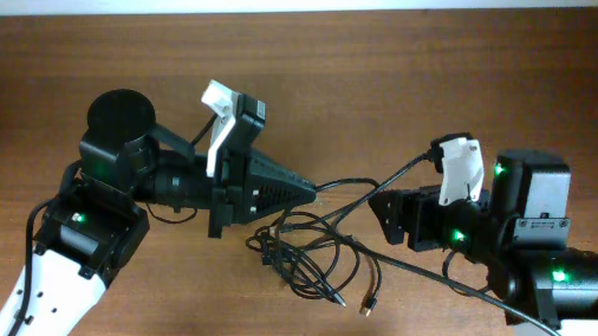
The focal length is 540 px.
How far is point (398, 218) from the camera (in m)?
0.618
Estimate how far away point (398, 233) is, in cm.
63.3
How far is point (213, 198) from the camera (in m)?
0.485
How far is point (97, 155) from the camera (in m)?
0.438
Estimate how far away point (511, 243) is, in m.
0.505
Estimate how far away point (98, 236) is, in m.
0.475
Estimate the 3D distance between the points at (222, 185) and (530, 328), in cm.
28.9
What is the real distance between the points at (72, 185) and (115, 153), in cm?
9.8
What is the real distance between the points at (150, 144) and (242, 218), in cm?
12.4
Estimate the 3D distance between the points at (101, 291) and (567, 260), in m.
0.409
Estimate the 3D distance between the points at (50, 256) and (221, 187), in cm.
16.0
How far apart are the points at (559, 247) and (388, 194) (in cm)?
18.8
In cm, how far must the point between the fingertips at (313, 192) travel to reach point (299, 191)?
1.8
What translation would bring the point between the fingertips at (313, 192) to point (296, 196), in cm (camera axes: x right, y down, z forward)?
-1.8, 0.5, -0.2
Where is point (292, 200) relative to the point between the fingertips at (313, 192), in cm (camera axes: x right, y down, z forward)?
-2.1, 0.8, -0.3
